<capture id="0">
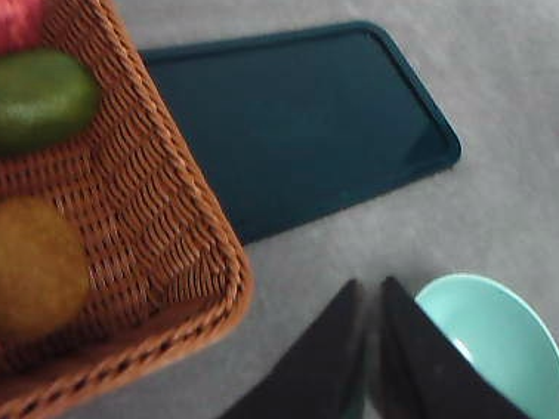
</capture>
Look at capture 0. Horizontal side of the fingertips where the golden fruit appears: left
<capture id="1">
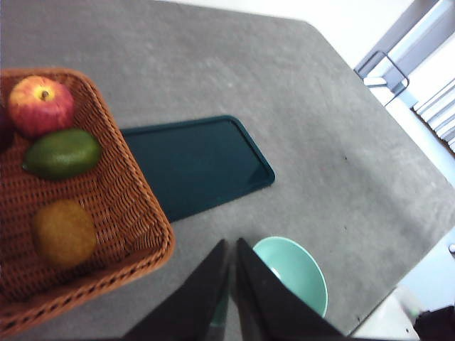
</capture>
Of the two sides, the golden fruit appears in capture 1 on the left.
